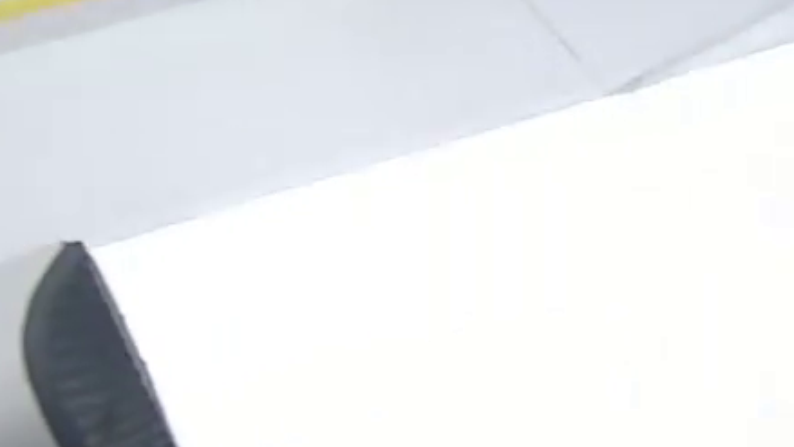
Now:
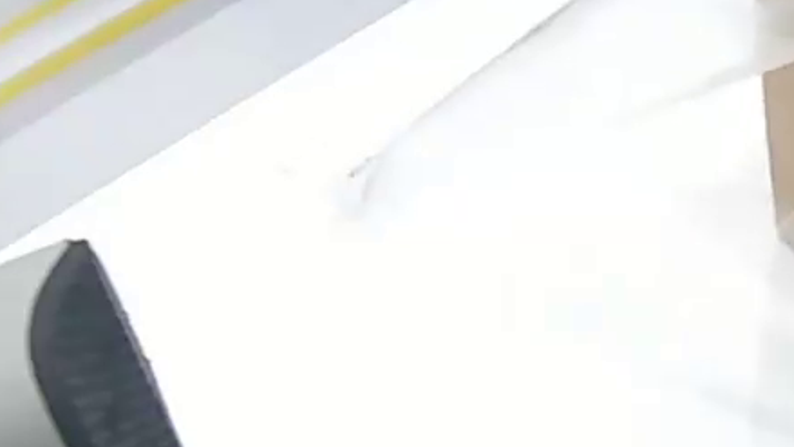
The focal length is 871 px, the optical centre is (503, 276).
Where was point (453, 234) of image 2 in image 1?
[769, 293]
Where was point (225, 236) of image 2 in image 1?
[547, 231]
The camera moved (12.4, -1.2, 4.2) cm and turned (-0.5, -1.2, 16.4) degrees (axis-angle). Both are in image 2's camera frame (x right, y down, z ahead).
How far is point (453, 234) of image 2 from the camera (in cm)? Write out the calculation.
Match in image 1: (769, 293)
Lens distortion: small
With the camera's turn undone = (769, 293) rotated by (0.5, 1.2, -16.4) degrees = (782, 207)
Shift in x = 782 - 453 = 329 px
Pixels from centre = 782 - 503 = 279 px
Depth = (focal length · move right - pixels from centre · move ahead) / shift = (871 · 12.4 - 279 · 4.2) / 329 = (10800.4 - 1171.8) / 329 = 9628.6 / 329 = 29.3 cm
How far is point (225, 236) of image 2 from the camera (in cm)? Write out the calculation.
Match in image 1: (547, 231)
Lens distortion: small
With the camera's turn undone = (547, 231) rotated by (0.5, 1.2, -16.4) degrees = (549, 210)
Shift in x = 549 - 225 = 324 px
Pixels from centre = 549 - 503 = 46 px
Depth = (focal length · move right - pixels from centre · move ahead) / shift = (871 · 12.4 - 46 · 4.2) / 324 = (10800.4 - 193.2) / 324 = 10607.2 / 324 = 32.7 cm
